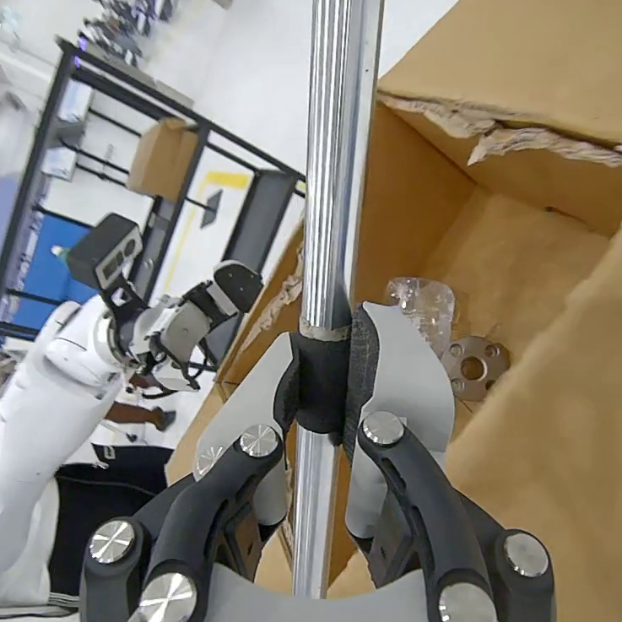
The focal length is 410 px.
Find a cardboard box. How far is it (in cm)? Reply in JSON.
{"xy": [166, 148], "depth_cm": 116.5}
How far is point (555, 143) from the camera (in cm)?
20.3
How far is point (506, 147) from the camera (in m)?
0.23
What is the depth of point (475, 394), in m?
0.35
